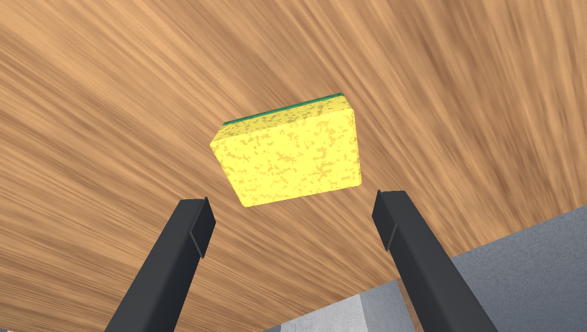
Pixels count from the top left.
Query: How far is it from the fingertips to the sponge? Measure in metres. Format: JSON
Result: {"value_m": 0.049}
Query: remaining end effector advance to the surface at (x=489, y=2)? Measure in metres. Format: JSON
Result: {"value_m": 0.080}
Query: Find the left/right offset of the surface at (x=489, y=2) relative to the tips of the gripper. Measure in metres. Format: JSON Use signs: + is right.
Result: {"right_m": 0.110}
Query: Could you work out how far sideways the hand needs to shift to line up with the surface at (x=208, y=258)? Measure in metres. Format: JSON Count right as positive.
Result: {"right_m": -0.099}
Query: How far are you from the surface at (x=264, y=72)? Measure from the fingertips. Measure in metres. Format: JSON
Result: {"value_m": 0.093}
